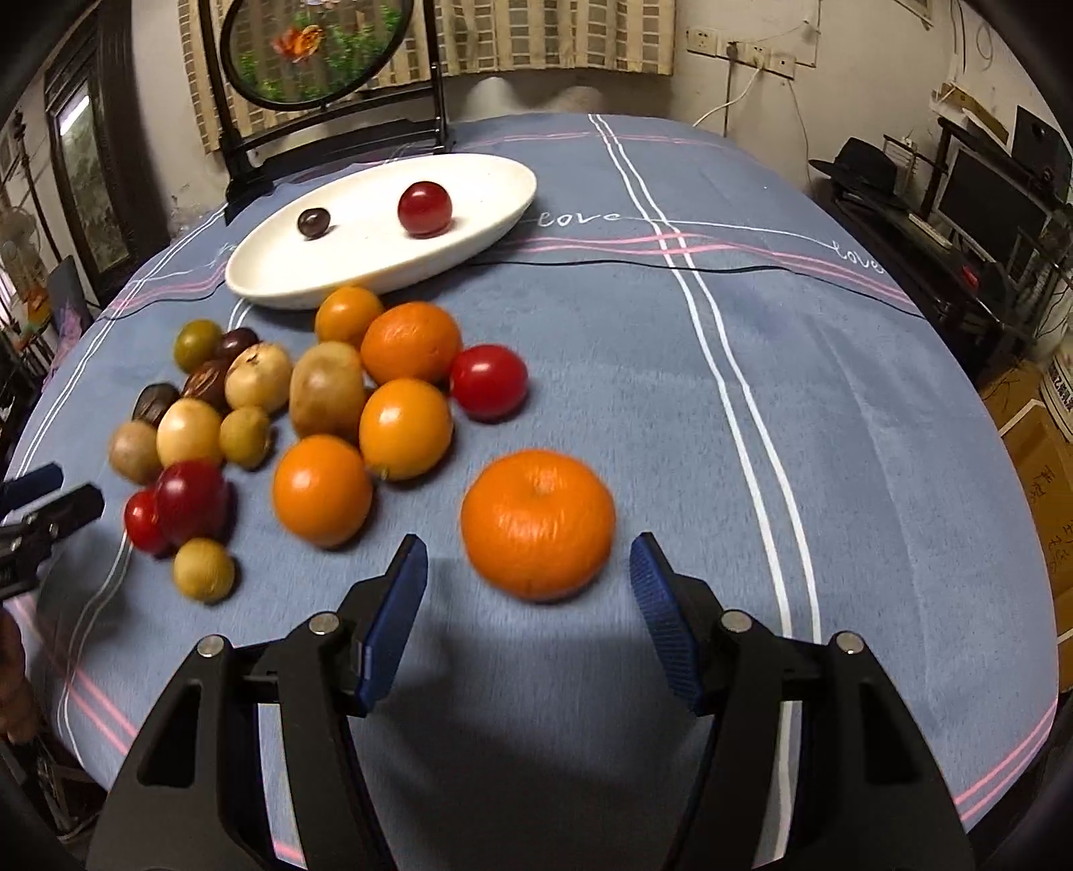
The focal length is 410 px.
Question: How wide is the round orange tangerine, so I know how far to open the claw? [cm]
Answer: I'd put it at 4.4 cm.

